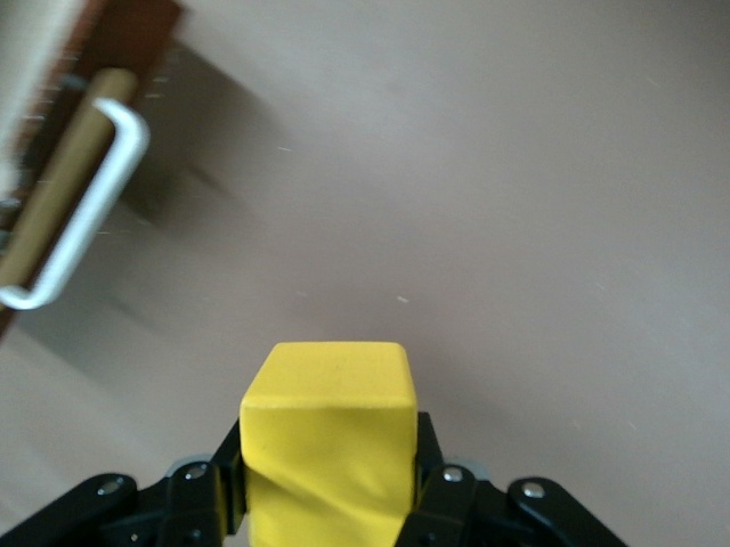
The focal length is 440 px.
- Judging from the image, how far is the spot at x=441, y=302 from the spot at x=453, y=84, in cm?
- The spot at x=441, y=302 and the spot at x=453, y=84 are 20.5 cm apart.
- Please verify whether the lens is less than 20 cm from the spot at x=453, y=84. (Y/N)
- N
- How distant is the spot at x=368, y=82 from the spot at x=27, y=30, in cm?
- The actual distance between the spot at x=27, y=30 and the spot at x=368, y=82 is close to 26.1 cm.
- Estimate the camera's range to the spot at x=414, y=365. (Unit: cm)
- The spot at x=414, y=365 sits 45.3 cm from the camera.
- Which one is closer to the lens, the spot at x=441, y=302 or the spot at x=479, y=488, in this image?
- From the camera's viewpoint, the closer of the spot at x=441, y=302 and the spot at x=479, y=488 is the spot at x=479, y=488.
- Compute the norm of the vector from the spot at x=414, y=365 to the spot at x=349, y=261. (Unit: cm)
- The segment joining the spot at x=414, y=365 and the spot at x=349, y=261 has a length of 12.5 cm.
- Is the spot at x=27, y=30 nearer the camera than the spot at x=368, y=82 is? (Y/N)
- Y
